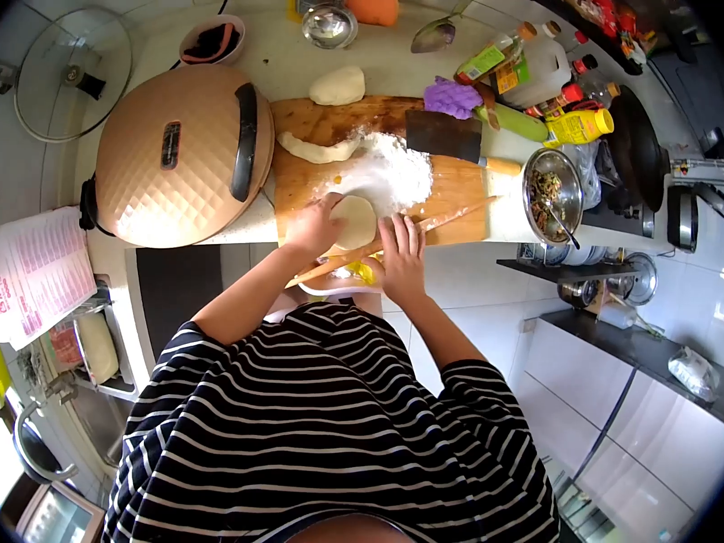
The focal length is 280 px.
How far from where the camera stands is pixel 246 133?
1.041 feet

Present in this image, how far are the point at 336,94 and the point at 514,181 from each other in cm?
41.7

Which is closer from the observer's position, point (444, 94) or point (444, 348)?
point (444, 348)

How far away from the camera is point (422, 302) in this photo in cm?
45.0

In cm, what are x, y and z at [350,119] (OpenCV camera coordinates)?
(-1.7, -27.4, 44.8)

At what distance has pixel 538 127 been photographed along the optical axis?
0.47 metres

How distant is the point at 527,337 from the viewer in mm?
1479

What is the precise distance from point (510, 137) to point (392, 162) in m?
0.32

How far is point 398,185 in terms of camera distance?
488mm

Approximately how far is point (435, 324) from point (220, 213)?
374 millimetres

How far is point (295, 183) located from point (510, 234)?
47.9 cm

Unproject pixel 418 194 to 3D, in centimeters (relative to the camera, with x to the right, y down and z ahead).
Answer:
(10.7, -14.3, 49.8)

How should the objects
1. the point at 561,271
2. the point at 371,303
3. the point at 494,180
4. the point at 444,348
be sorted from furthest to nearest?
the point at 561,271
the point at 371,303
the point at 494,180
the point at 444,348

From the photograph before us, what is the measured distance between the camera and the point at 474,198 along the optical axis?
1.694 ft

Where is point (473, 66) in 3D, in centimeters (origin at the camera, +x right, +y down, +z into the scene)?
(22.4, -39.2, 39.9)

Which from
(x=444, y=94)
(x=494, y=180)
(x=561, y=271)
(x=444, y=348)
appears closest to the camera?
(x=444, y=348)

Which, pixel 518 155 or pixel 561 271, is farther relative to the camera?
pixel 561 271

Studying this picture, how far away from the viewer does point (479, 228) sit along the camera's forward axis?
0.54 meters

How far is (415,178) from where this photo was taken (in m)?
0.49

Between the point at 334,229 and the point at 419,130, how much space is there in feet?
0.81

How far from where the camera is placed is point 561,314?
4.390 feet

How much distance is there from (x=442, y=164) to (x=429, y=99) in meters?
0.13

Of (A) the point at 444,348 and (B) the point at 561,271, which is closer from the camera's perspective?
(A) the point at 444,348
